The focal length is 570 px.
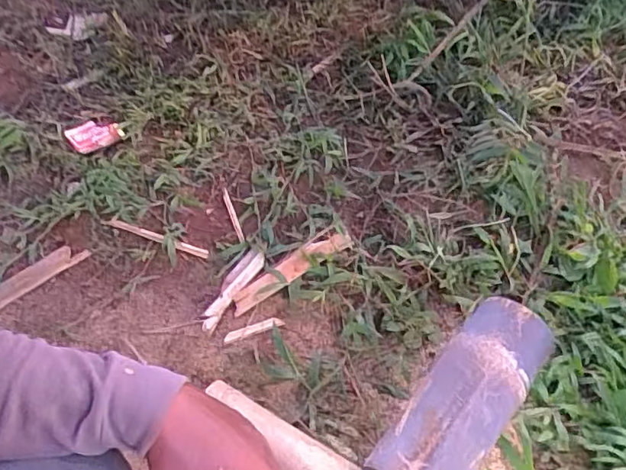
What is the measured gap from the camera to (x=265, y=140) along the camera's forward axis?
3.314ft

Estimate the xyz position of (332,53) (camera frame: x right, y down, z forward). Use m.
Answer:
(0.040, -0.370, 1.157)

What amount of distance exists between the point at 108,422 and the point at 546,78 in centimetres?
109.3

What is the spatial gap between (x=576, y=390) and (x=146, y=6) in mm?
1118

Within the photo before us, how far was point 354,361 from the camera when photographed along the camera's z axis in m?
0.80

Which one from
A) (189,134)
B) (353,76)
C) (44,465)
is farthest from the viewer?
(353,76)

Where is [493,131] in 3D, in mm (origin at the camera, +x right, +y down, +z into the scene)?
(324, -185, 1017)

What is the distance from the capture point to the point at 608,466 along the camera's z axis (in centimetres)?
70.0

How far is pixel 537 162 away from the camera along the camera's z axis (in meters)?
0.97

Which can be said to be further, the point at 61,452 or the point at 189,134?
the point at 189,134

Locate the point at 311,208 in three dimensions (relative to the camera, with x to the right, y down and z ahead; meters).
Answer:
(-0.003, -0.044, 0.939)

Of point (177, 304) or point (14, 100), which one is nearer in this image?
point (177, 304)

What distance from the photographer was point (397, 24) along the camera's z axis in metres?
1.23

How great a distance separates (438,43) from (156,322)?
75.5 cm

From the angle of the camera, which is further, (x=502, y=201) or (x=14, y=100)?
(x=14, y=100)

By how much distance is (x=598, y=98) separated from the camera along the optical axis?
3.803 ft

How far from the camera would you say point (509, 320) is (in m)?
0.64

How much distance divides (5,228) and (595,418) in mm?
910

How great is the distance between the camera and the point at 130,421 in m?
0.40

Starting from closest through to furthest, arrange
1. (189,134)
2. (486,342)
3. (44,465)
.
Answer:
(44,465) < (486,342) < (189,134)

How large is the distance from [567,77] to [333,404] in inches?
33.99

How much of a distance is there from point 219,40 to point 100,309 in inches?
24.84

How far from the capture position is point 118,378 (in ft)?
1.36
